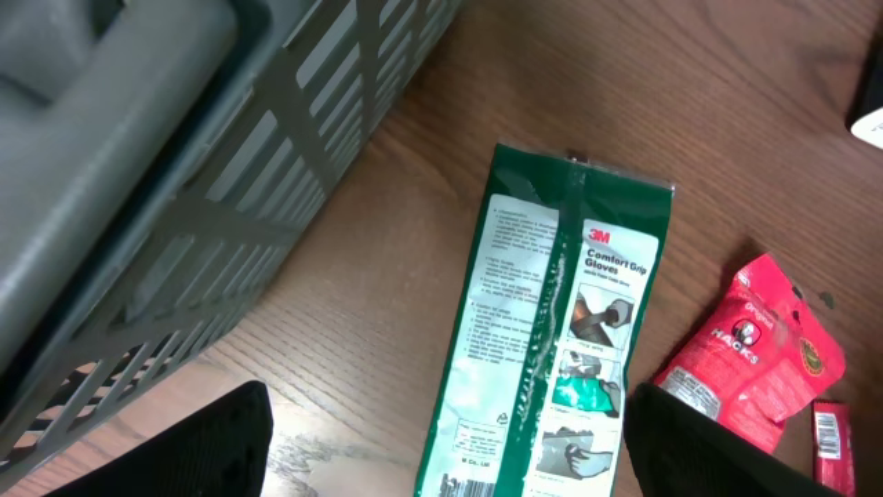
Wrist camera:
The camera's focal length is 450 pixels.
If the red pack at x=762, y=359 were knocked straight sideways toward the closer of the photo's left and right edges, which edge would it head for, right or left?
Right

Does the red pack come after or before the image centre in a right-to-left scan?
Before

